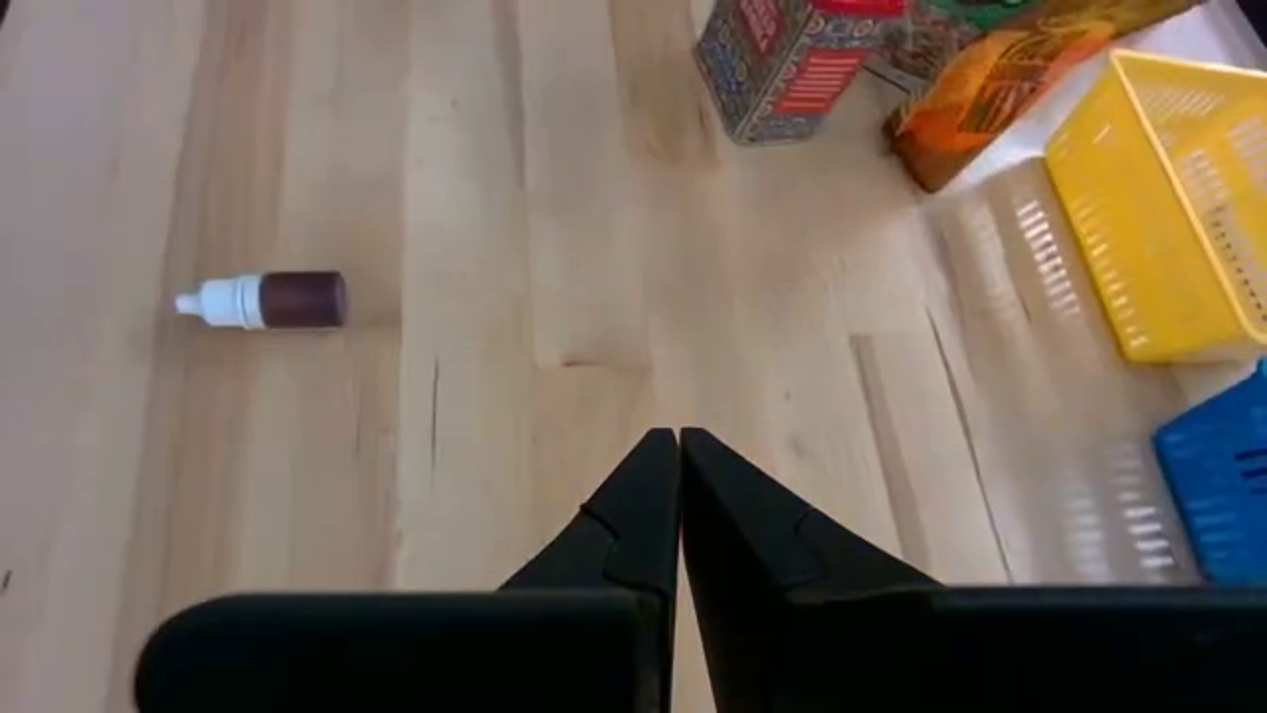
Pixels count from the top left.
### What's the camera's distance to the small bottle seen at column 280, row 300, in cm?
20.0 cm.

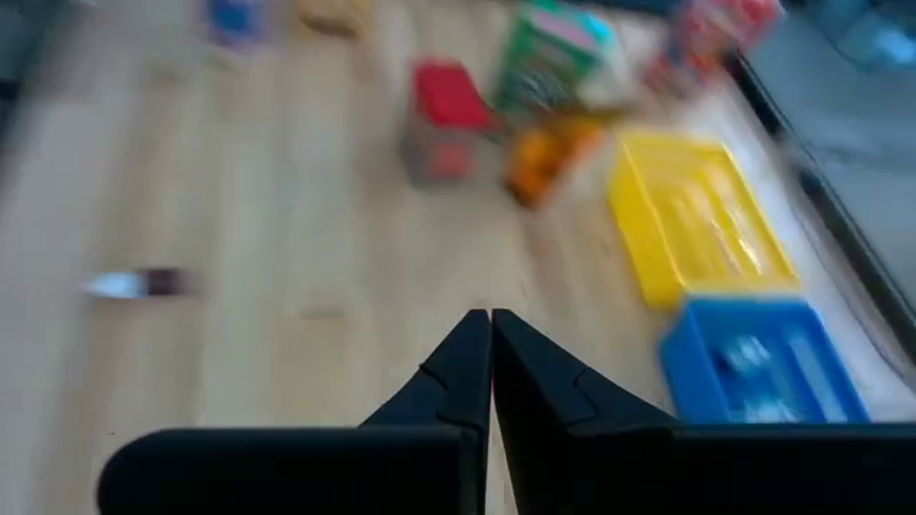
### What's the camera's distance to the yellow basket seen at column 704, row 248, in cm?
42.4 cm.

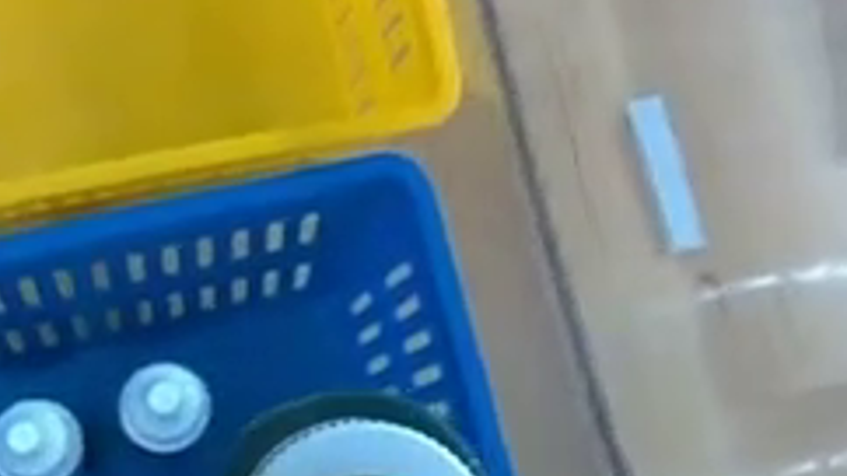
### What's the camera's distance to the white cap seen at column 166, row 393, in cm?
21.5 cm.

